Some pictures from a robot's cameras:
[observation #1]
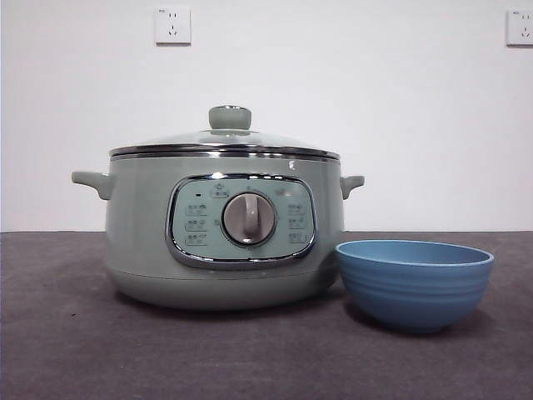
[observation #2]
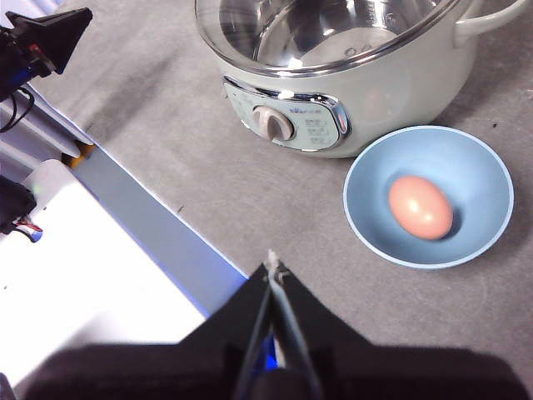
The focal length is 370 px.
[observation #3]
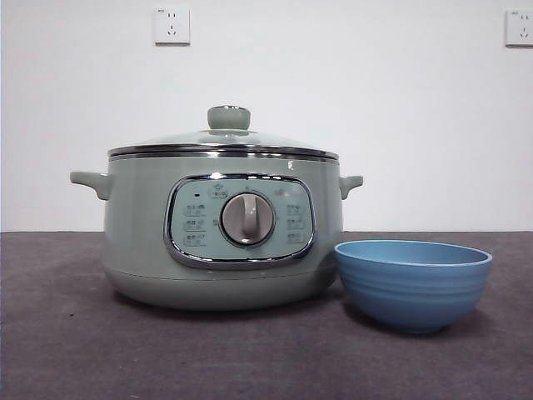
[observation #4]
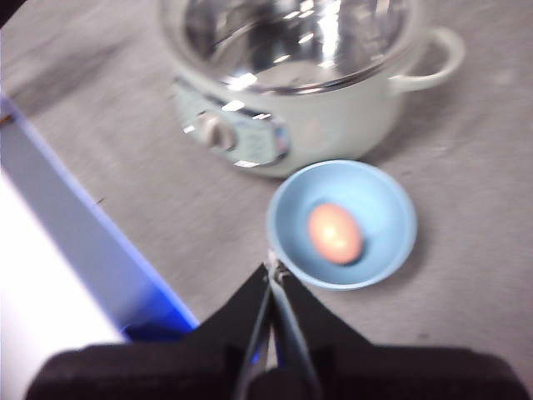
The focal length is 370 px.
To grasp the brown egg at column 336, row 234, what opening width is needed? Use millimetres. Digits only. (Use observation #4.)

43

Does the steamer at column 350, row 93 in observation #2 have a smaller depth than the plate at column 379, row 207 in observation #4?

yes

